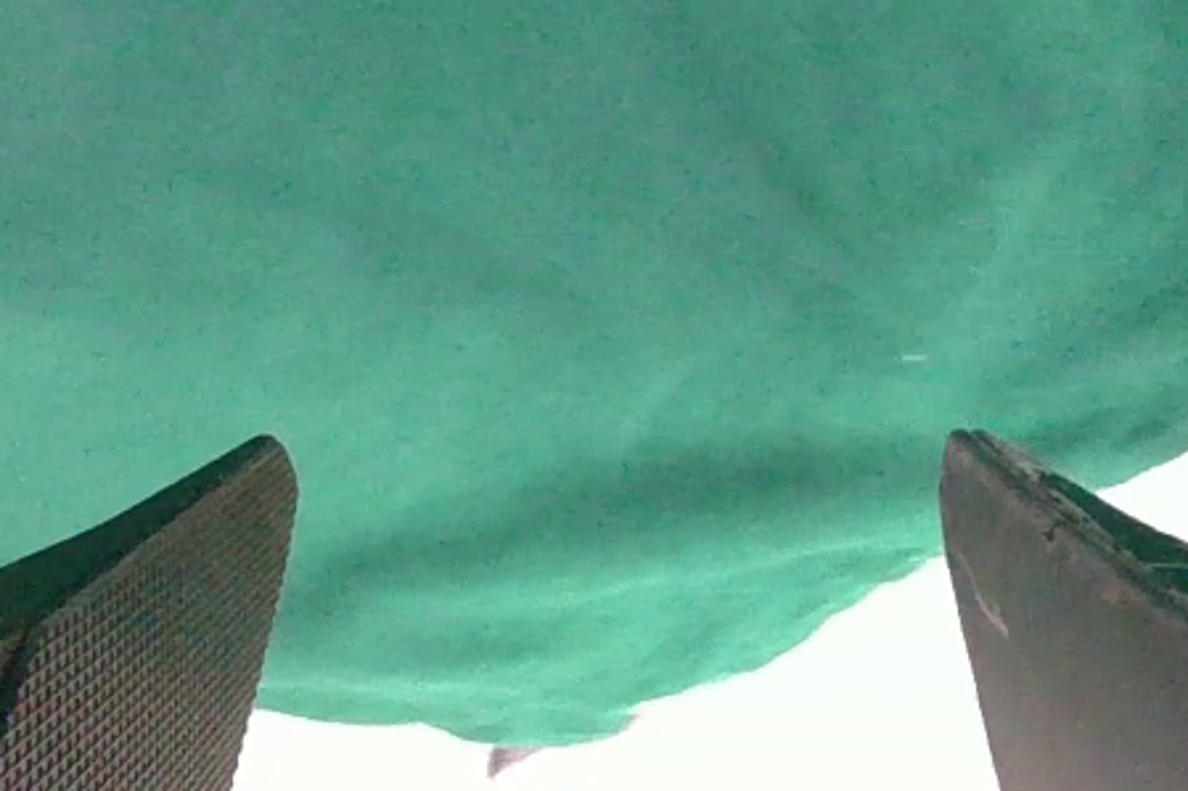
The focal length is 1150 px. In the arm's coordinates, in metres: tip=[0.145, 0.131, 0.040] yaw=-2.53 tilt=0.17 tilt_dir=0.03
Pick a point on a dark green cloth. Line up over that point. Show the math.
Dark green cloth: at (594, 96)
Where the gripper would land: (644, 315)
Gap right in the picture ≈ -0.007 m
Gap up in the picture ≈ 0.038 m
Picture right, in the arm's axes = (cos(yaw), sin(yaw)) = (cos(-2.53), sin(-2.53)) = (-0.819, -0.574)
Picture up, in the arm's axes = (-sin(yaw), cos(yaw)) = (0.574, -0.819)
Move = gap right × picture right + gap up × picture up = -0.007 × (-0.819, -0.574) + 0.038 × (0.574, -0.819) = (0.028, -0.027) m
Target = tip + move = (0.145, 0.131) + (0.028, -0.027) = (0.173, 0.104) m
Length of the move = √(0.028² + (-0.027)²) = 0.039 m
Lined up already (within 0.02 m)? 0.039 ≥ 0.02, so no
